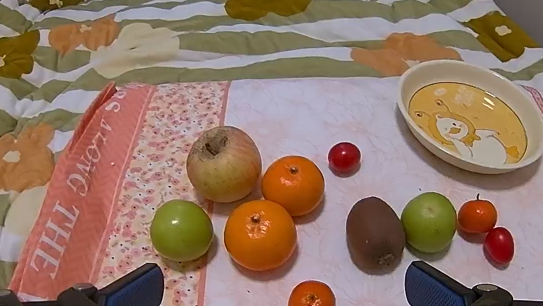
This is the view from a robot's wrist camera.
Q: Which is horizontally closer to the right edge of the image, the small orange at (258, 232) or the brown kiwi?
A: the brown kiwi
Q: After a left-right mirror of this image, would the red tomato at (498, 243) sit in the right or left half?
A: left
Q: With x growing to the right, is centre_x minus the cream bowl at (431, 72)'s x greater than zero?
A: no
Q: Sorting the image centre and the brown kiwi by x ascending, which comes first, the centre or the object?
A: the centre
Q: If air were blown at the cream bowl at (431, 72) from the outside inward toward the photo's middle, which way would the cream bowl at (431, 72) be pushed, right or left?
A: left
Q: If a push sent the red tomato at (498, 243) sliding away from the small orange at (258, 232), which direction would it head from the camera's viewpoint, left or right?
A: right
